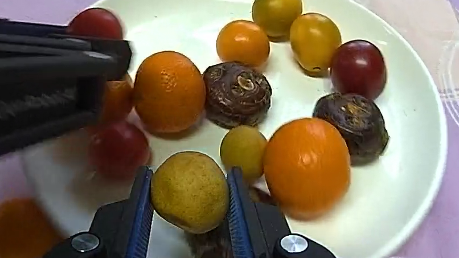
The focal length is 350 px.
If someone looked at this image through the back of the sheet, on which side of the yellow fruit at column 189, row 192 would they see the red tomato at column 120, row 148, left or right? right
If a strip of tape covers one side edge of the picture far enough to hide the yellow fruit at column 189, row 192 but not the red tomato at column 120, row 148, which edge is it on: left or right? right
